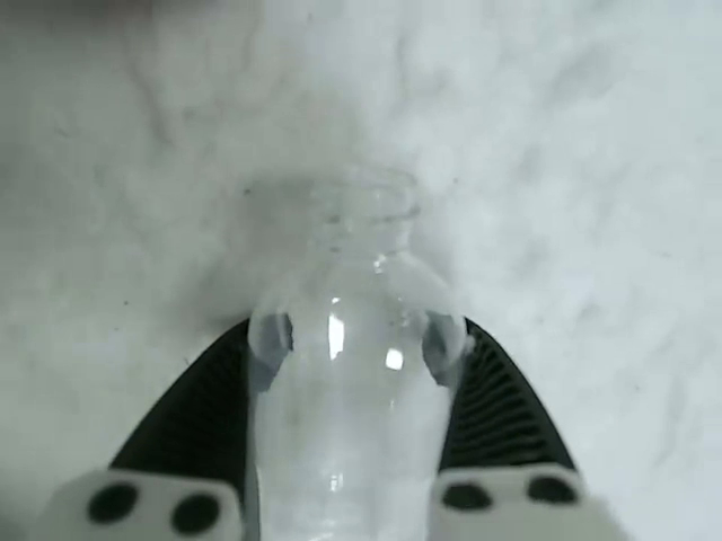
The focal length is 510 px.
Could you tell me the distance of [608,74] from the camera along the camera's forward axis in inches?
4.94

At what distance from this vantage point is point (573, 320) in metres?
0.143

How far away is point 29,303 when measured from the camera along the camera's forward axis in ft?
0.427

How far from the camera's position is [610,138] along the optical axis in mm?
130

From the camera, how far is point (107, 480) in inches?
2.96

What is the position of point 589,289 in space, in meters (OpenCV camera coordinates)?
(0.060, 0.005, 0.141)

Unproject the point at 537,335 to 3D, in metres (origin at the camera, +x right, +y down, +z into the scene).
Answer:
(0.047, 0.018, 0.143)

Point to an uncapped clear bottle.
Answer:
[355,395]

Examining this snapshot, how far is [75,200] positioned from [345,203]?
0.066 m

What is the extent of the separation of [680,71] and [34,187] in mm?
160

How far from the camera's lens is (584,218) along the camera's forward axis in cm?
13.5

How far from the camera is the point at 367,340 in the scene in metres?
0.128

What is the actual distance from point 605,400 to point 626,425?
12mm

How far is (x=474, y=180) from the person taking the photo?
5.14 inches

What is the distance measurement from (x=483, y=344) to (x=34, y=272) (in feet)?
0.367
